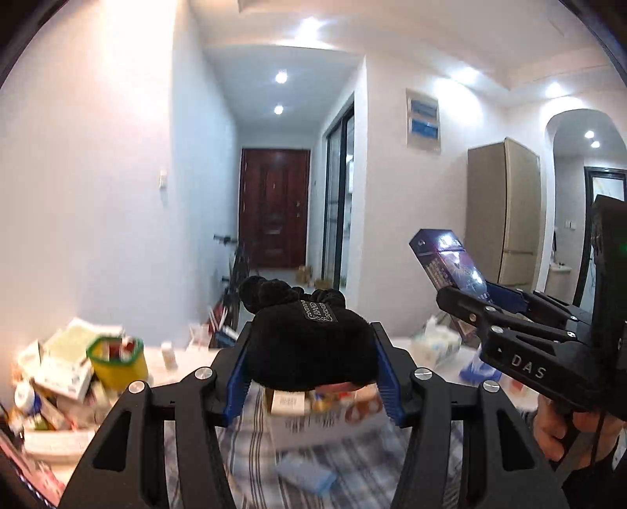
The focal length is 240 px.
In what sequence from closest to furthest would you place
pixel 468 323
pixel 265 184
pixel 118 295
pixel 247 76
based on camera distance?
pixel 468 323 < pixel 118 295 < pixel 247 76 < pixel 265 184

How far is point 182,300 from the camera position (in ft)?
4.908

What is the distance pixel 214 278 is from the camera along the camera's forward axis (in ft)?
7.959

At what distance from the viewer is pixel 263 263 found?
13.895ft

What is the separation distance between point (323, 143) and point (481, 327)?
3.520 m

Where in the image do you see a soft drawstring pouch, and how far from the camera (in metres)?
(310, 345), 0.091 metres

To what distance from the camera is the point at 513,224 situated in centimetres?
124.0

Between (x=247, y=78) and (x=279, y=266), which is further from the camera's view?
(x=279, y=266)

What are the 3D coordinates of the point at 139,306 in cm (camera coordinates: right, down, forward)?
(-82.2, 19.9, 91.5)

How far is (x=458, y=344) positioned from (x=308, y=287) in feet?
9.738

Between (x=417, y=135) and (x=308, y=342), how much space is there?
1.891 m

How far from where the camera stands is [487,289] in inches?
6.58

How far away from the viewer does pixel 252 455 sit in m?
0.283

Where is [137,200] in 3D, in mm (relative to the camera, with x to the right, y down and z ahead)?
(-817, -297, 873)

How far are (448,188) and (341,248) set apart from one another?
133.6 cm

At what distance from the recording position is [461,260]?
0.174m

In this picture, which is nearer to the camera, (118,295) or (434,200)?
(118,295)

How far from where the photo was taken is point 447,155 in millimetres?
1566
